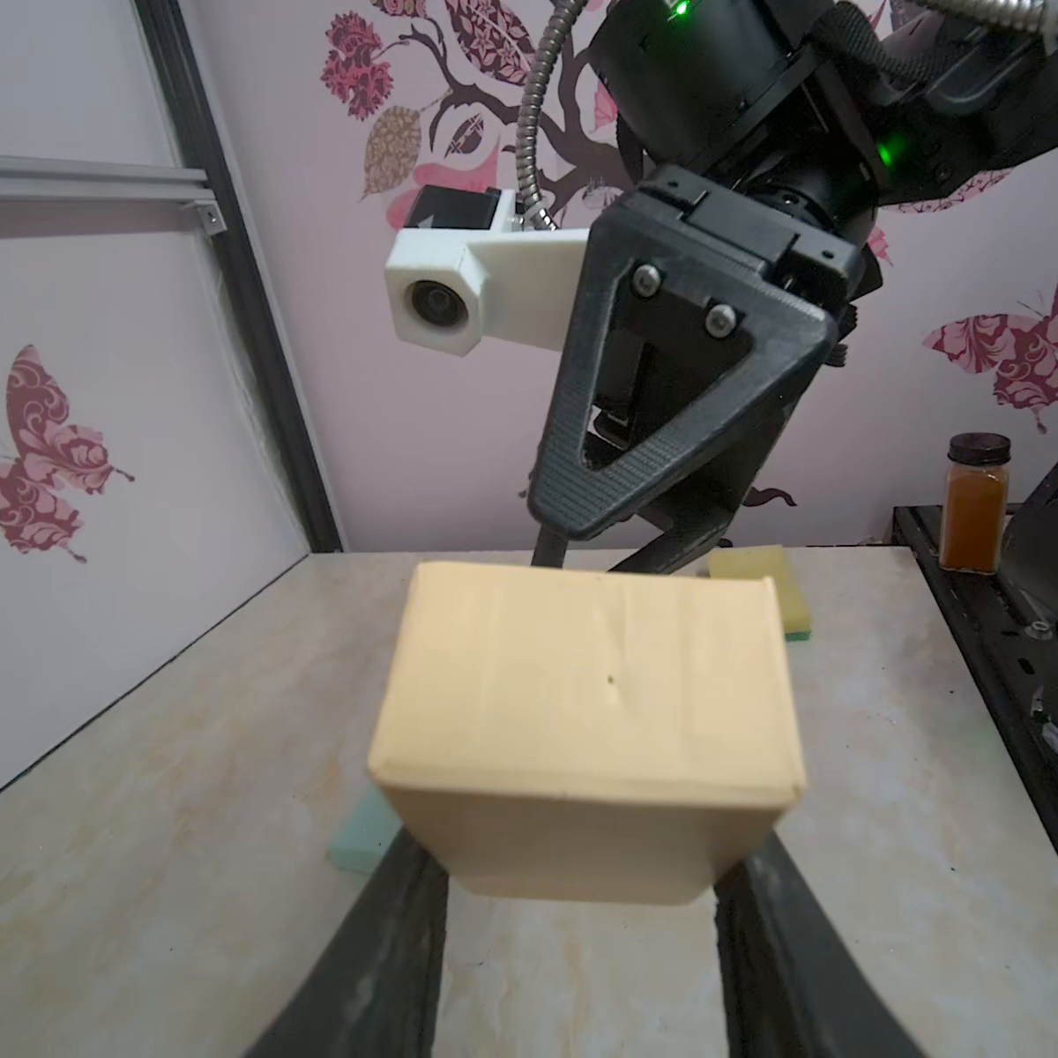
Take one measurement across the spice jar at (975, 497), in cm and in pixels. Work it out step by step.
Real span: about 11.5 cm
Opposite edges: (969, 571), (981, 433)
Span in pixels = sqrt((981 - 969)^2 + (571 - 433)^2) = 139 px
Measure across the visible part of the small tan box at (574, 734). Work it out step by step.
Real span: about 4.8 cm
Opposite edges: (378, 723), (800, 748)
Span in pixels = sqrt((800 - 378)^2 + (748 - 723)^2) = 423 px
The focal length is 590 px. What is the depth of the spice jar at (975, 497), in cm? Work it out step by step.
Depth = focal length * real span / span in pixels = 590 * 11.5 / 139 = 48.8 cm
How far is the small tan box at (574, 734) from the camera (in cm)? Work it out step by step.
Depth = focal length * real span / span in pixels = 590 * 4.8 / 423 = 6.7 cm
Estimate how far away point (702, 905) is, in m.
0.305
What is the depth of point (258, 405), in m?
0.762
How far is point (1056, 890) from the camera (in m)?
0.287
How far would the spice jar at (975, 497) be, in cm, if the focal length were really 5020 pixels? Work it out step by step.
Depth = focal length * real span / span in pixels = 5020 * 11.5 / 139 = 415.3 cm
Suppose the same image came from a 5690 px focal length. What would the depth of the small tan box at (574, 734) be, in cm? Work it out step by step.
Depth = focal length * real span / span in pixels = 5690 * 4.8 / 423 = 64.6 cm
